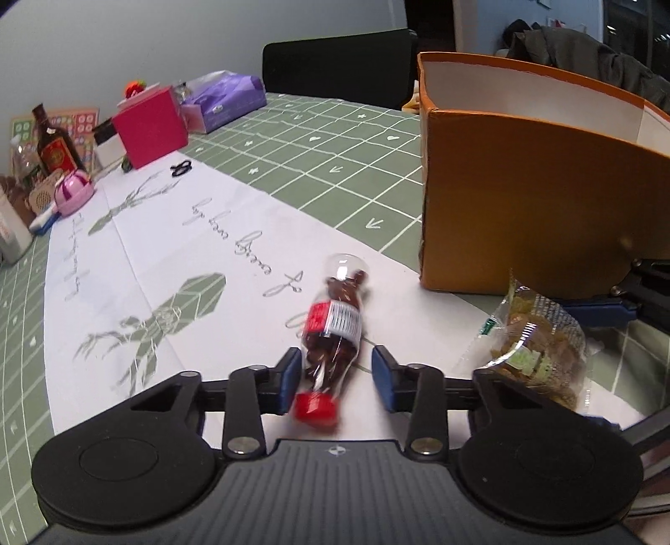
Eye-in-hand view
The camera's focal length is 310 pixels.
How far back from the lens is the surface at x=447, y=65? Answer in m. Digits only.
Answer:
0.244
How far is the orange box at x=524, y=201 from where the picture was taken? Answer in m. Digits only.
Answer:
0.128
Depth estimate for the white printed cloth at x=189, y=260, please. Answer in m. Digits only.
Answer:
0.252
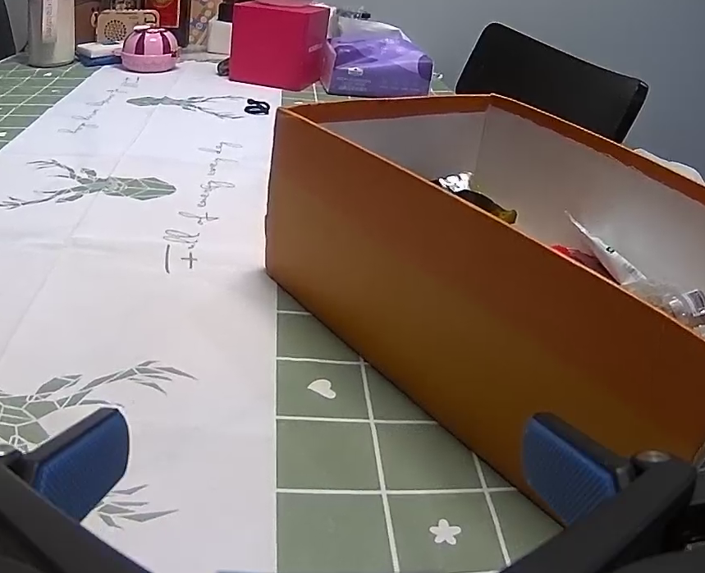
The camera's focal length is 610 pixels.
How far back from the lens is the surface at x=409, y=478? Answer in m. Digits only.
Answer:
0.275
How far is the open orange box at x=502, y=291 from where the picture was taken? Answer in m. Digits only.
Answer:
0.257
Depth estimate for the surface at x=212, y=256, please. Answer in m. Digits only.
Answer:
0.422
